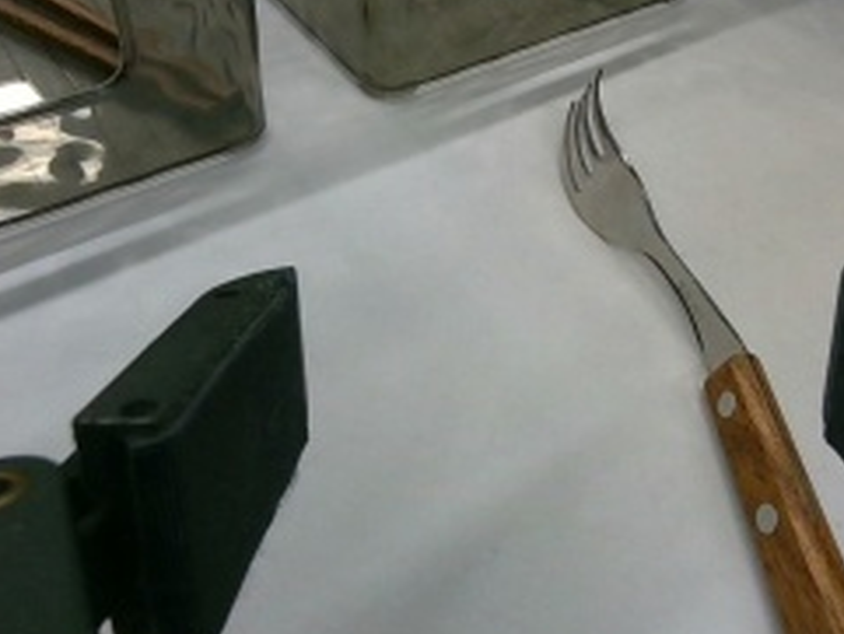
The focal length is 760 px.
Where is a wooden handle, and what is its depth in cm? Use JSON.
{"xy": [810, 583], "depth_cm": 14.2}
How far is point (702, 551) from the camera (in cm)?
15.6
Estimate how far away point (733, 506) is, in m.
0.164
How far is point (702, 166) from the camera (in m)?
0.240
